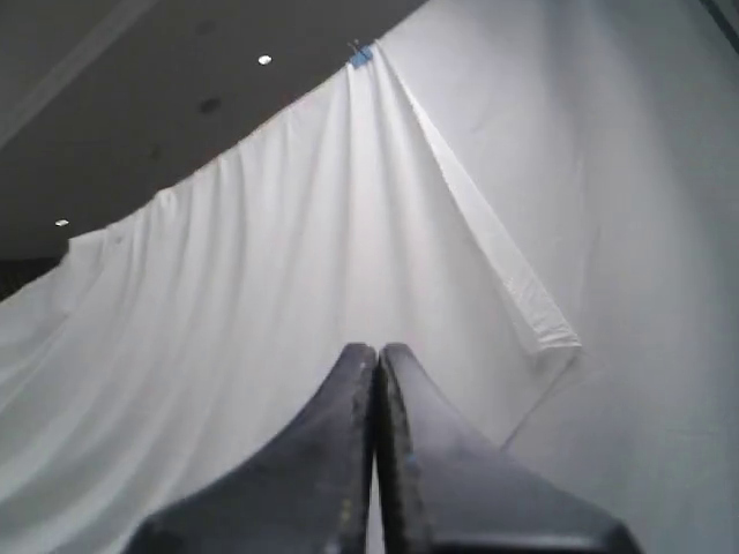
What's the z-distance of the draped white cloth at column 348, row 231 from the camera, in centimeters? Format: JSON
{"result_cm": 123}
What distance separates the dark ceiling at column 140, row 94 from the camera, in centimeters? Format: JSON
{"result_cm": 250}
